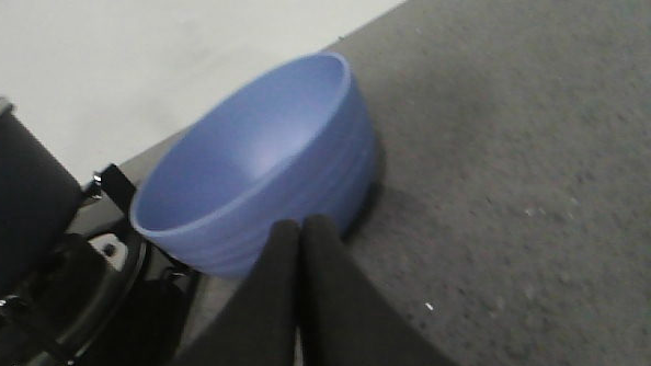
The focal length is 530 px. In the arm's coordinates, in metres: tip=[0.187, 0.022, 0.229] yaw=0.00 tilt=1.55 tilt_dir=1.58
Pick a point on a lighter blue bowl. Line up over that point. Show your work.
Lighter blue bowl: pixel (262, 166)
Where the gripper would land: below the image
Error right in the image ≈ -0.078 m
Error up in the image ≈ 0.234 m
Image right, in the arm's axes = (cos(yaw), sin(yaw)) = (cos(0.00), sin(0.00)) = (1.000, 0.000)
Image up, in the arm's axes = (-sin(yaw), cos(yaw)) = (0.000, 1.000)
Move = error right × image right + error up × image up = -0.078 × (1.000, 0.000) + 0.234 × (0.000, 1.000) = (-0.078, 0.234) m
Goal = tip + move = (0.187, 0.022) + (-0.078, 0.234) = (0.109, 0.256) m
Distance to move = √((-0.078)² + 0.234²) = 0.247 m
Lined up before the move (within 0.02 m)? 0.247 ≥ 0.02, so no
